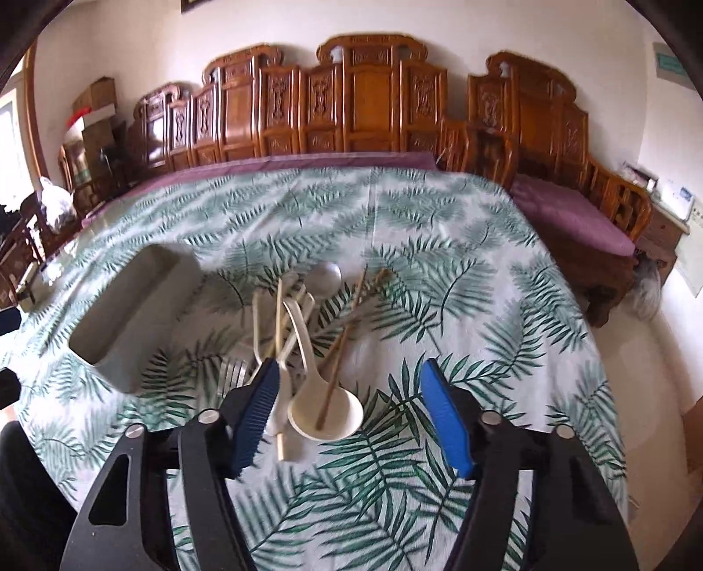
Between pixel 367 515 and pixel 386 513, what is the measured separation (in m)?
0.013

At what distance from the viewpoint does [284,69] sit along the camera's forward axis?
96.9 cm

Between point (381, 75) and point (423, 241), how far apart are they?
1090 mm

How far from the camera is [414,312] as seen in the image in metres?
0.283

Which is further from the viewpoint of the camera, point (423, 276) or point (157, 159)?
point (157, 159)

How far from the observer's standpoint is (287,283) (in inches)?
12.74

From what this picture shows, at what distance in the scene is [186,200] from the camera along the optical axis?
0.579m

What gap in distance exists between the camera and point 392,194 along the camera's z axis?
1.670ft

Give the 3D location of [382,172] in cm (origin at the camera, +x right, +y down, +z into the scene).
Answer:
(8.0, -30.1, 60.5)

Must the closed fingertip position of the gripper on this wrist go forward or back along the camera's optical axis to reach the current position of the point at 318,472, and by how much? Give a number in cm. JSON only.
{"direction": "forward", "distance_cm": 4.2}

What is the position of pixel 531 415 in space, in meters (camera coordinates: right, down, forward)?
(0.163, 0.107, 0.186)

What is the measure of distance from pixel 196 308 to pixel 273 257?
12.8 cm

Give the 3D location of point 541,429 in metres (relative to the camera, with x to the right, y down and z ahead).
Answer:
(0.170, 0.118, 0.174)

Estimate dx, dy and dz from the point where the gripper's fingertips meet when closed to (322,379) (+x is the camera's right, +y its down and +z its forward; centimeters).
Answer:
(-2.4, 3.4, 9.3)

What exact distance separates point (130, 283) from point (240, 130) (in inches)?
49.43

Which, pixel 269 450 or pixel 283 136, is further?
pixel 283 136

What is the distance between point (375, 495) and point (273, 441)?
9.1 cm

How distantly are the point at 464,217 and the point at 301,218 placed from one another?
287 mm

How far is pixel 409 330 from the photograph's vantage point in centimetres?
26.7

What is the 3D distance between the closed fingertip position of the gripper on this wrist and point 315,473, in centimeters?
10.8

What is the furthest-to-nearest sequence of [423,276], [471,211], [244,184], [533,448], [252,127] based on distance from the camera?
[252,127] > [244,184] > [471,211] > [423,276] > [533,448]

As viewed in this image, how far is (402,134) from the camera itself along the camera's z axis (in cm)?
107.3

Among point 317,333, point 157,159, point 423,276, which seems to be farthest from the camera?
point 157,159

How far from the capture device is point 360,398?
0.712 feet

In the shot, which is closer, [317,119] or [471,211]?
[471,211]

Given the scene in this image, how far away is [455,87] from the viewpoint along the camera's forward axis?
0.922m

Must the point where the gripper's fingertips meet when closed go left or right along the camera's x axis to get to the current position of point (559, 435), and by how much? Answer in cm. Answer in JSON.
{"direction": "right", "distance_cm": 6.4}
